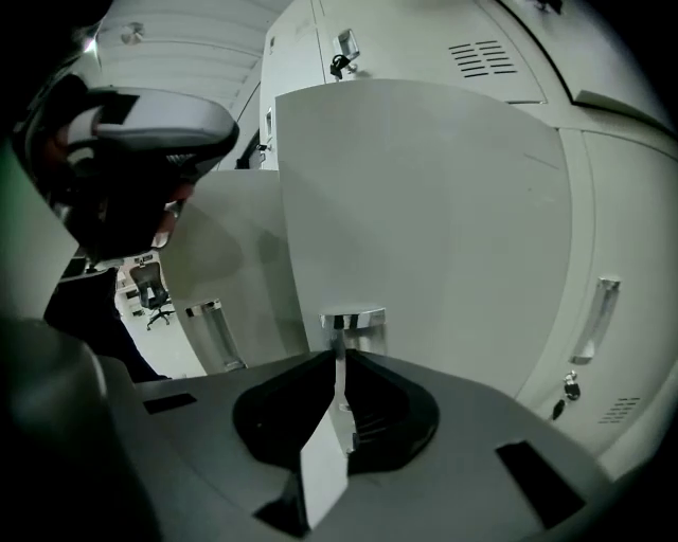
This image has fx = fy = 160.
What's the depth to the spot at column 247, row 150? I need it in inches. 84.4 inches, roughly.
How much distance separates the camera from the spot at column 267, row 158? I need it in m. About 0.363 meters.
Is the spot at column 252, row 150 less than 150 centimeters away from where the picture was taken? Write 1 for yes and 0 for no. 0
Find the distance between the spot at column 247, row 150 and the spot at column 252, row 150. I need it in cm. approx 11.8 centimeters
